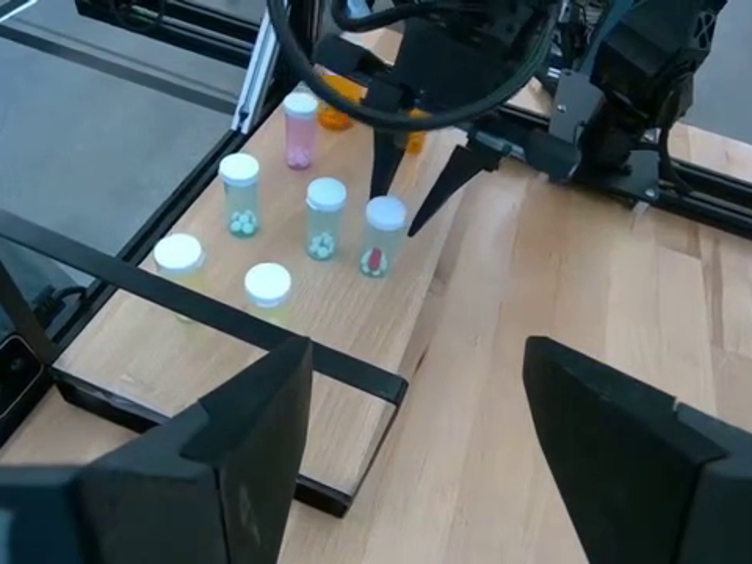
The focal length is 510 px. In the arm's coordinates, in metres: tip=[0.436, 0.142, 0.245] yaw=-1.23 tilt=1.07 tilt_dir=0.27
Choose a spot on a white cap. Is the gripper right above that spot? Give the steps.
White cap: at (267, 279)
Where the gripper would land: below the image
Error right in the image ~ -0.053 m
Error up in the image ~ 0.134 m
Image right, in the arm's axes = (cos(yaw), sin(yaw)) = (cos(-1.23), sin(-1.23)) = (0.334, -0.942)
Image up, in the arm's axes = (-sin(yaw), cos(yaw)) = (0.942, 0.334)
Move = error right * image right + error up * image up = -0.053 * (0.334, -0.942) + 0.134 * (0.942, 0.334) = (0.109, 0.095) m
Goal = tip + move = (0.436, 0.142) + (0.109, 0.095) = (0.545, 0.237) m
Distance to move = sqrt(0.109**2 + 0.095**2) = 0.145 m
Lined up (within 0.02 m)? 0.145 >= 0.02, so no
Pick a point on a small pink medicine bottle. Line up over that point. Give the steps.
Small pink medicine bottle: at (295, 108)
Where the gripper would land: below the image
Error right in the image ~ -0.054 m
Error up in the image ~ 0.300 m
Image right, in the arm's axes = (cos(yaw), sin(yaw)) = (cos(-1.23), sin(-1.23)) = (0.334, -0.942)
Image up, in the arm's axes = (-sin(yaw), cos(yaw)) = (0.942, 0.334)
Move = error right * image right + error up * image up = -0.054 * (0.334, -0.942) + 0.300 * (0.942, 0.334) = (0.265, 0.151) m
Goal = tip + move = (0.436, 0.142) + (0.265, 0.151) = (0.701, 0.293) m
Distance to move = sqrt(0.265**2 + 0.151**2) = 0.305 m
Lined up already (within 0.02 m)? 0.305 >= 0.02, so no
